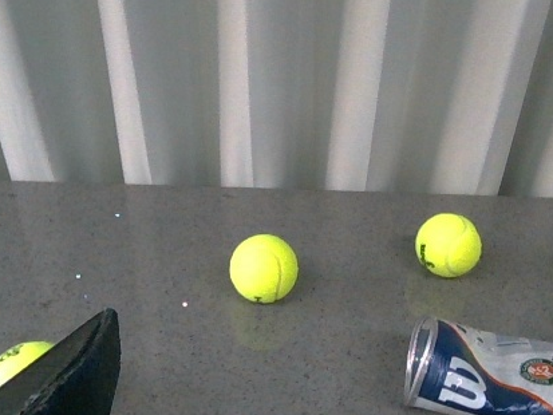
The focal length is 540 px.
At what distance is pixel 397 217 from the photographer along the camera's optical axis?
696 mm

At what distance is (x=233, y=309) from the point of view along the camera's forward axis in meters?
0.522

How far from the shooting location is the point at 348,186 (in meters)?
0.745

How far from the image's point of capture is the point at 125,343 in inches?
18.76

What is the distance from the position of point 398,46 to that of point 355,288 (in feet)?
0.981

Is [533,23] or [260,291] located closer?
[260,291]

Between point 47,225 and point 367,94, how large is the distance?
1.385 feet

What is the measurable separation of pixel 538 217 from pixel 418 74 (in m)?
0.253

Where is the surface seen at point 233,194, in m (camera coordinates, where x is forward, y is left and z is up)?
(0.728, 0.058, 0.017)

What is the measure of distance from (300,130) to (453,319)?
0.324m

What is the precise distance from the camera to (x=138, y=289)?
1.783 ft

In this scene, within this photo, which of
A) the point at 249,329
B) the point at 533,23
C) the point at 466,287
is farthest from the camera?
the point at 533,23

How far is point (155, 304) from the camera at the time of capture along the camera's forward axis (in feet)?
1.718

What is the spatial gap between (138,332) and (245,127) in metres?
0.315

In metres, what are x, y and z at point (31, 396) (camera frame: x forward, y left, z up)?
(0.074, 0.034, -0.027)

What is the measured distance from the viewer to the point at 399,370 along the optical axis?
1.512 ft

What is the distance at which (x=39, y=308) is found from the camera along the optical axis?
1.681ft

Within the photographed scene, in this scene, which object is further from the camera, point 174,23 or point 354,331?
point 174,23

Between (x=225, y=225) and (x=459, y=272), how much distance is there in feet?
0.912

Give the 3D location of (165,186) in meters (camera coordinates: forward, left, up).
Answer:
(0.742, 0.153, 0.028)

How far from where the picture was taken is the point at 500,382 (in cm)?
36.0

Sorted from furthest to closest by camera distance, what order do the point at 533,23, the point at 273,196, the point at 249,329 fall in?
the point at 273,196
the point at 533,23
the point at 249,329

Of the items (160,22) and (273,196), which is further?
(273,196)
